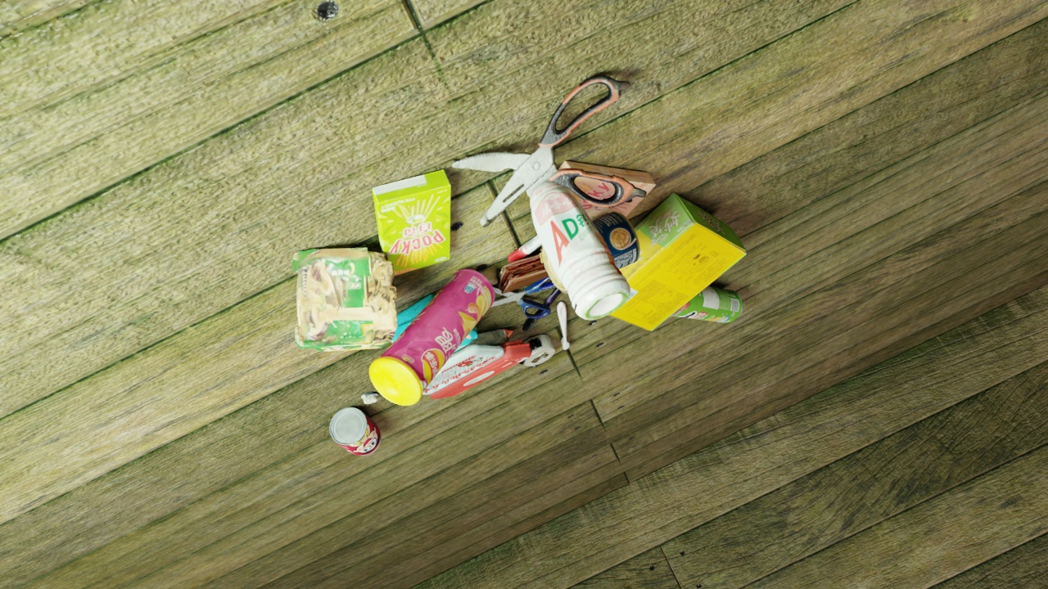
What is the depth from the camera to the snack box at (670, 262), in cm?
117.3
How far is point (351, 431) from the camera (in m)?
1.267
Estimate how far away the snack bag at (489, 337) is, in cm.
124.0
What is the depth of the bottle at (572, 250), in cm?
87.9
